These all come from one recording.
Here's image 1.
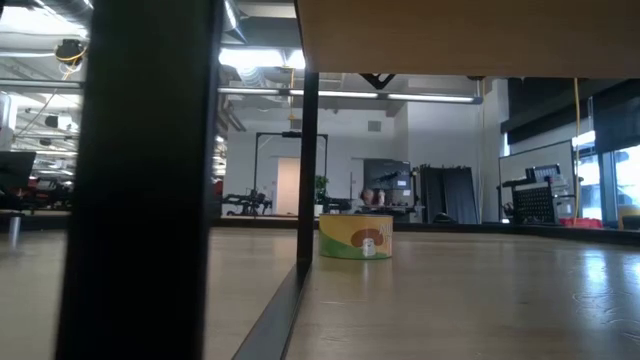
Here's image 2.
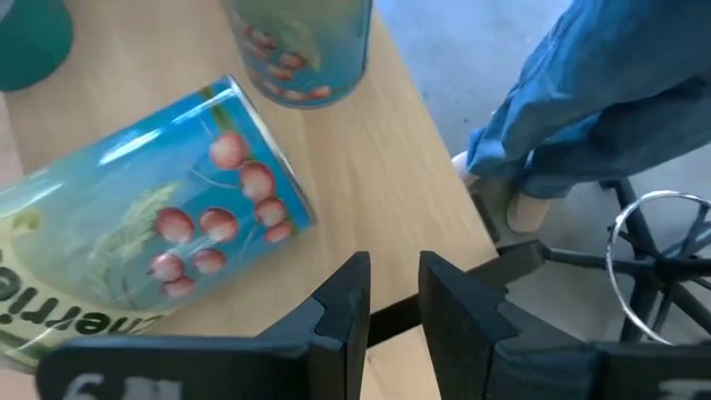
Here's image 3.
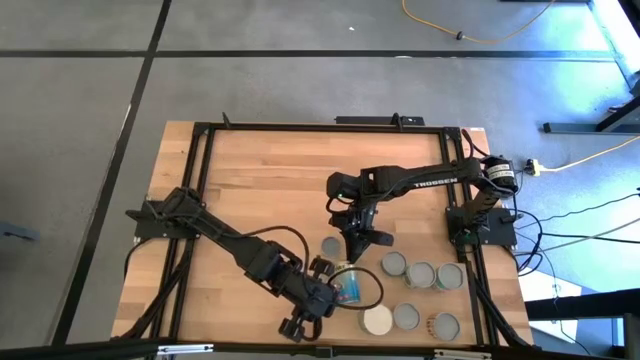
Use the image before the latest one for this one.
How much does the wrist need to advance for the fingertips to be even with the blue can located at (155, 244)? about 5 mm
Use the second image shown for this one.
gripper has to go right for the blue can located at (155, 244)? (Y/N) N
